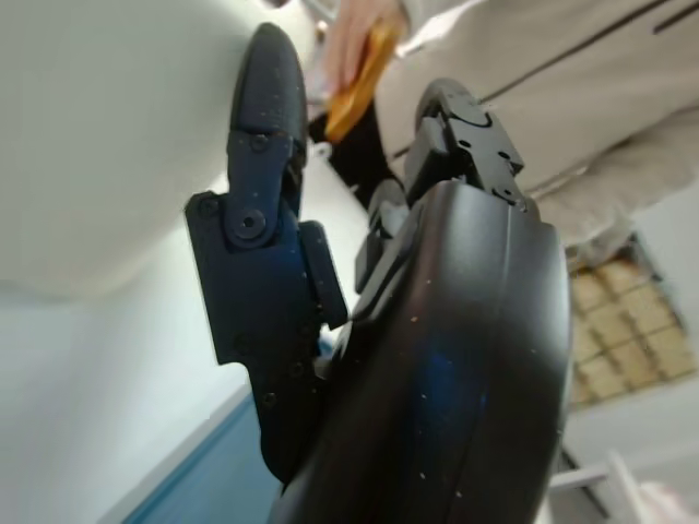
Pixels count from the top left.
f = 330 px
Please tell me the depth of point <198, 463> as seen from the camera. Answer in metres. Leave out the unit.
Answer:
0.179
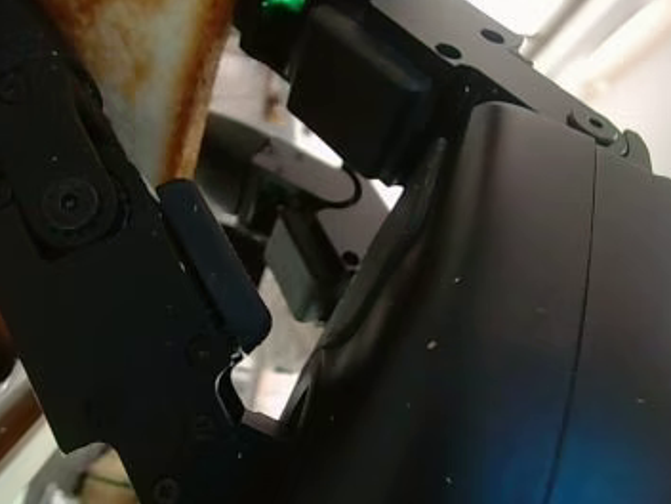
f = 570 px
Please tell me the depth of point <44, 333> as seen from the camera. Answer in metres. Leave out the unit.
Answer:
0.070
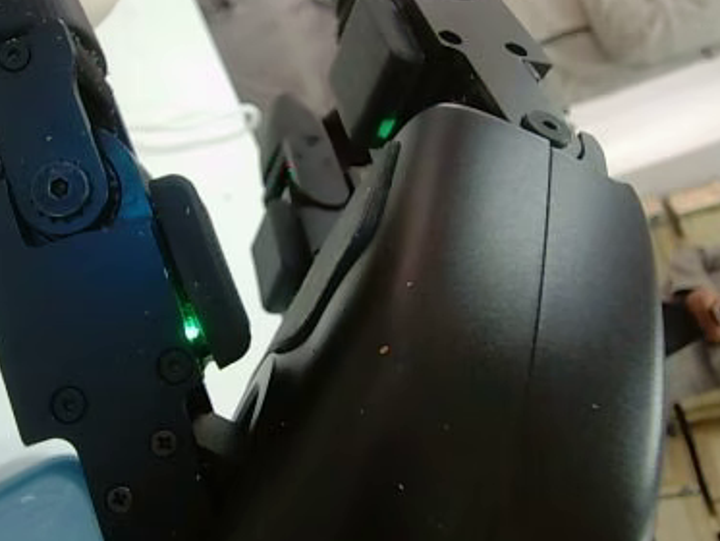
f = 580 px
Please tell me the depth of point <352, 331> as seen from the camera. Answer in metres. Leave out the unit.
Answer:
0.064
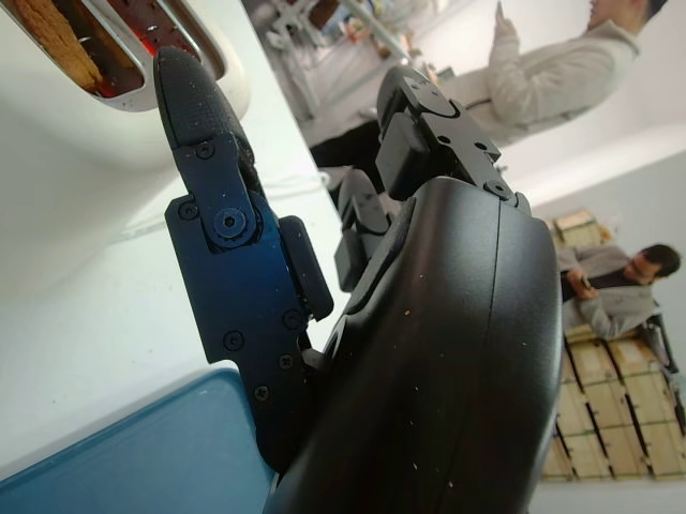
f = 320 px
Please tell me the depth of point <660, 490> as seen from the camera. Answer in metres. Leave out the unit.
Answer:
2.579
